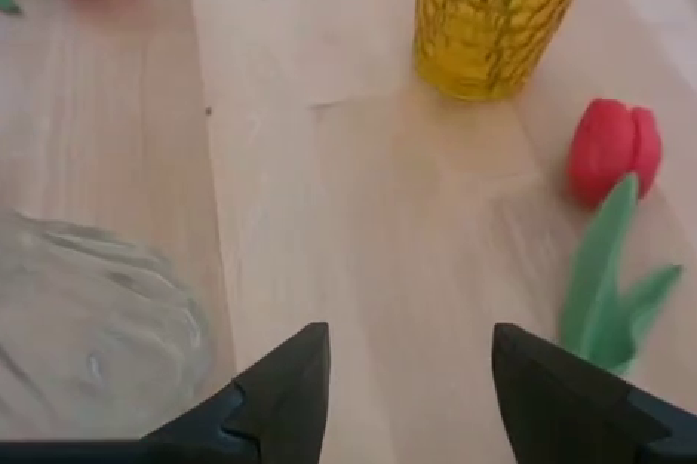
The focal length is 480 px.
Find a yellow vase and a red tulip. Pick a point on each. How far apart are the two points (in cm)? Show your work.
Yellow vase: pixel (485, 31), depth ≈ 19.3 cm
Red tulip: pixel (617, 143), depth ≈ 18.0 cm
Difference across the image ≈ 6.7 cm
Depth difference = 19.3 − 18.0 = 1.3 cm
Total distance = √(difference across the image² + depth difference²) = √(6.7² + 1.3²) = 6.8 cm
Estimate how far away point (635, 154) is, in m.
0.18
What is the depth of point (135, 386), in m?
0.16
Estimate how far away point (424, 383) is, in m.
0.17
